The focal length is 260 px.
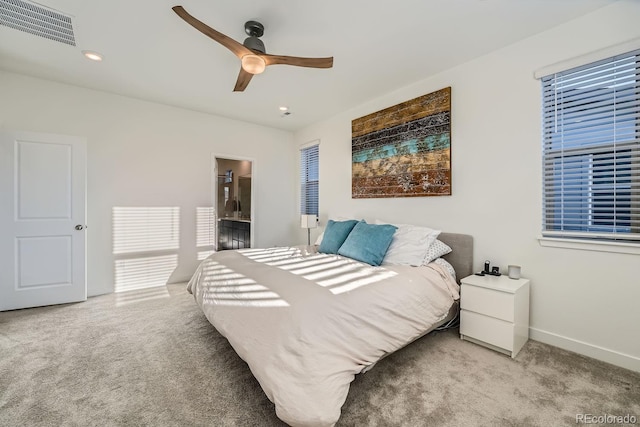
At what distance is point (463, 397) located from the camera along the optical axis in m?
1.66

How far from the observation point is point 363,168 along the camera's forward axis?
3869 millimetres

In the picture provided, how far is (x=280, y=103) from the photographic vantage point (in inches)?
153

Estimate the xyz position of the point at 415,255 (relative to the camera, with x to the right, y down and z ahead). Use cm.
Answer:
(95, 42, 262)

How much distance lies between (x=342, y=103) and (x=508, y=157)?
228 cm

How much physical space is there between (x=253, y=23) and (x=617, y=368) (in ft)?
12.7

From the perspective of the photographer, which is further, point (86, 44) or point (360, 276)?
point (86, 44)

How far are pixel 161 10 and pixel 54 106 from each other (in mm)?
2447

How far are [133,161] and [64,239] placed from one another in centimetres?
128

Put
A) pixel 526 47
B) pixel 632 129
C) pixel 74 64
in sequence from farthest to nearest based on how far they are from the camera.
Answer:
1. pixel 74 64
2. pixel 526 47
3. pixel 632 129

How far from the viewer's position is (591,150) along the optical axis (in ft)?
6.89

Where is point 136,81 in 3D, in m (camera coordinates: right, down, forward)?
(-2.25, -1.62, 3.24)

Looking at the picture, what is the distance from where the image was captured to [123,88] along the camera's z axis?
11.3ft

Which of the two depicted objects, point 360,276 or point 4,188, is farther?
point 4,188

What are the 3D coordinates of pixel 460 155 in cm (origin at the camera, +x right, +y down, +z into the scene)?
(151, -63, 285)

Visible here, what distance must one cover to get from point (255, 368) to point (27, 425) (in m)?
1.27

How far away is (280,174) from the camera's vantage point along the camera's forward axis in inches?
205

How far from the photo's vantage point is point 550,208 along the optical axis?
7.54 feet

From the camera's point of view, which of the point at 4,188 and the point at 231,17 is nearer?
the point at 231,17

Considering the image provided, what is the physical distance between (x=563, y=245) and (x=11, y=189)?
5653 mm

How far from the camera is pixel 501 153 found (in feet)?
8.41

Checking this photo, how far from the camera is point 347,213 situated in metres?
4.18

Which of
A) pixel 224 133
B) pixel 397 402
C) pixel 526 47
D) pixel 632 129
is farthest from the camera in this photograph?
pixel 224 133
